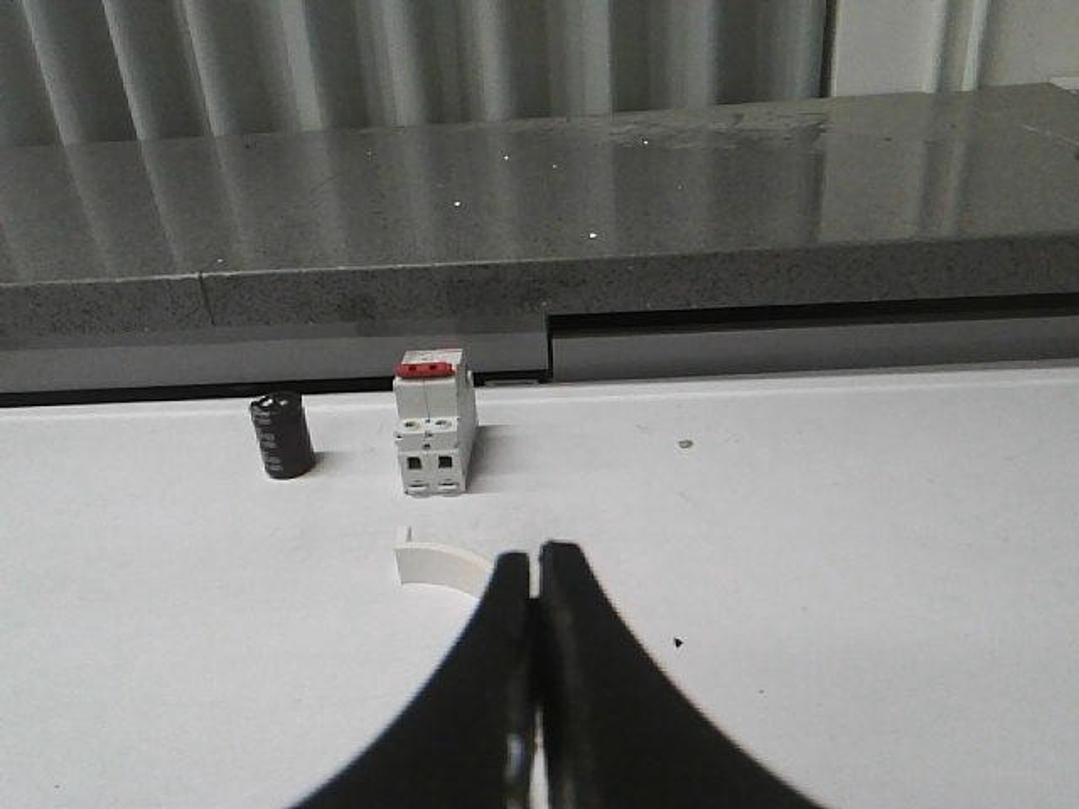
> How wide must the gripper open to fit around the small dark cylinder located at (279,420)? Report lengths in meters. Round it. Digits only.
0.03
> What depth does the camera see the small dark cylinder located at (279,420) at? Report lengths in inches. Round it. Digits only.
19
